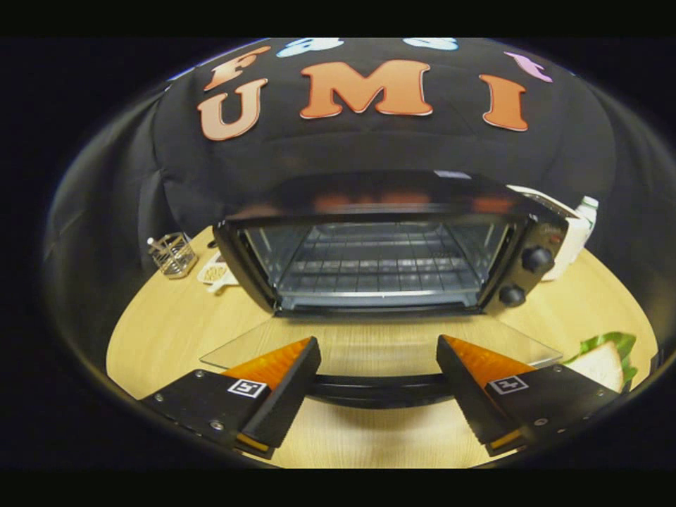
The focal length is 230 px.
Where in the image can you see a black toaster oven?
(386,243)

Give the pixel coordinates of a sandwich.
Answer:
(603, 362)

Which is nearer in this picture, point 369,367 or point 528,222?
point 528,222

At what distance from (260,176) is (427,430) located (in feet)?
2.533

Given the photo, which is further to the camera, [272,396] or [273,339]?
[273,339]

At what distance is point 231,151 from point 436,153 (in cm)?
61.6

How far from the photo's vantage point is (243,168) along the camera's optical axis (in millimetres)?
646

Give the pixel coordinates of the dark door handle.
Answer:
[379,389]

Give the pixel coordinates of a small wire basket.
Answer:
[172,253]

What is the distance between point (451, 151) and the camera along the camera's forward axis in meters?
0.512

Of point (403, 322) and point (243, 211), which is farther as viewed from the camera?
point (403, 322)

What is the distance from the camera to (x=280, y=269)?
0.310 metres

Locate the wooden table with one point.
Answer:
(160, 331)

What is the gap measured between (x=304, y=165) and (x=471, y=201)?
1.740 ft

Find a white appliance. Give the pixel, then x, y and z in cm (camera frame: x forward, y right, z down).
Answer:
(572, 229), at (20.7, 34.7, -5.0)

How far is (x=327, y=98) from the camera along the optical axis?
476mm

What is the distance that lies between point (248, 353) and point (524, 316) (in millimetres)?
423

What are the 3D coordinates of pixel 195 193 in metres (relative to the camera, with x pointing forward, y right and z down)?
(0.732, -0.558, -0.261)

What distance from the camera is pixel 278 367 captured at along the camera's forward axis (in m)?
0.105

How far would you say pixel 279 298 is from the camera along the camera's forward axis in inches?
12.11

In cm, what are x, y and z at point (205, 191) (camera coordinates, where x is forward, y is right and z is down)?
(72.2, -50.1, -26.3)

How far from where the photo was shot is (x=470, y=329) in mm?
264

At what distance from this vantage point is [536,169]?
0.464 meters
